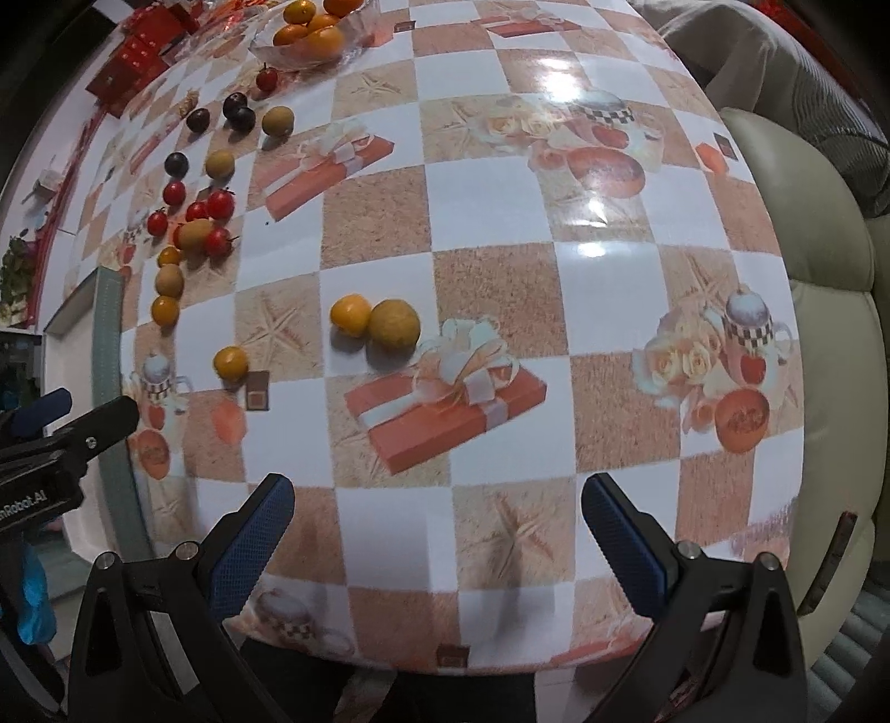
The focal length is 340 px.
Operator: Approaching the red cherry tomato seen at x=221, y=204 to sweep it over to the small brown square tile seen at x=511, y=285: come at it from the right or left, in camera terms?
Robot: left
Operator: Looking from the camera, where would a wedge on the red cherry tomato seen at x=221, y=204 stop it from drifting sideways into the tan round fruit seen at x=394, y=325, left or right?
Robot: right
